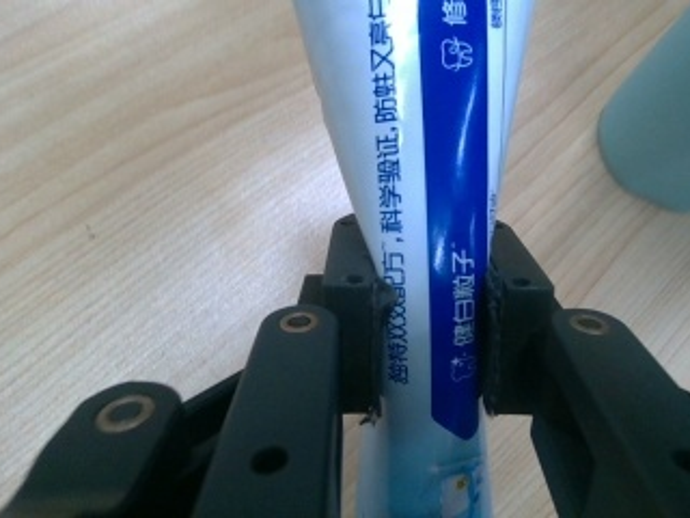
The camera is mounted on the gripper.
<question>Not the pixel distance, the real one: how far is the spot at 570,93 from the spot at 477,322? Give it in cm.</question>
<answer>18.7</answer>
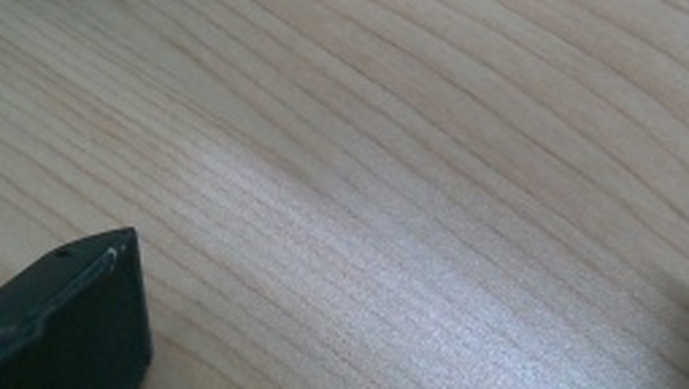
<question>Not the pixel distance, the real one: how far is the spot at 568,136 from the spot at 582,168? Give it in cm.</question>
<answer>0.8</answer>
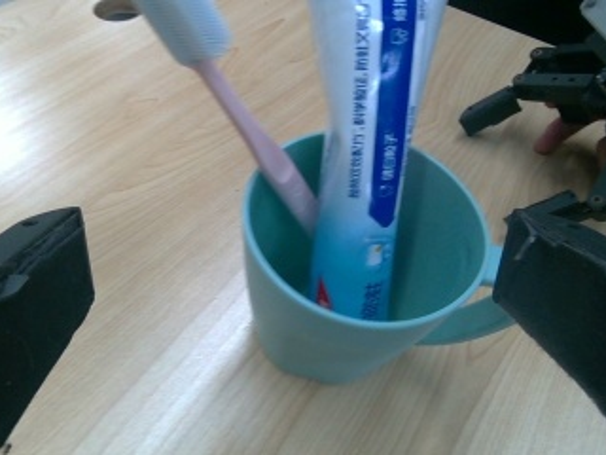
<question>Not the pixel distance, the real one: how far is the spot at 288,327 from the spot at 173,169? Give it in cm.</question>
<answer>17.2</answer>
